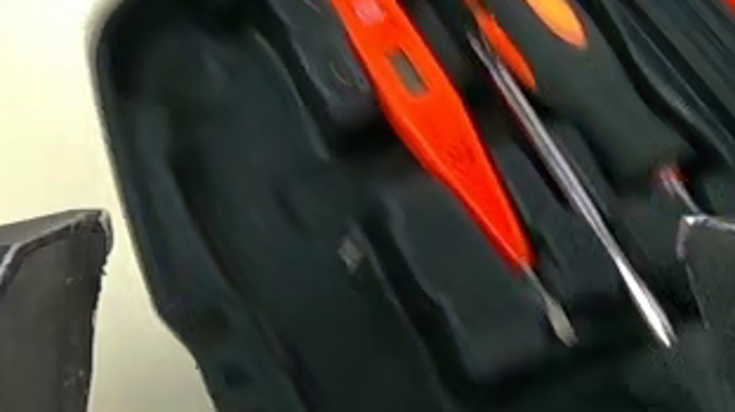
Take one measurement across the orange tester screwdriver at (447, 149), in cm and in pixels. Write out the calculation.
Physical size ≈ 1.5 cm
Endpoints: (421, 164), (477, 134)
Size in the image = √((477 − 421)² + (164 − 134)²) = 64 px
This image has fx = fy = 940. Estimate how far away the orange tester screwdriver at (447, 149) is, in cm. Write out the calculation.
Distance = focal length × physical size ÷ size in the image = 940 × 1.5 ÷ 64 = 22.0 cm
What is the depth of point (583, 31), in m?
0.235
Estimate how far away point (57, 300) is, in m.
0.086
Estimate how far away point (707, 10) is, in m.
0.234
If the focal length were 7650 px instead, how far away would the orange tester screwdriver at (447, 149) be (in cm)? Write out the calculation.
Distance = focal length × physical size ÷ size in the image = 7650 × 1.5 ÷ 64 = 179.3 cm
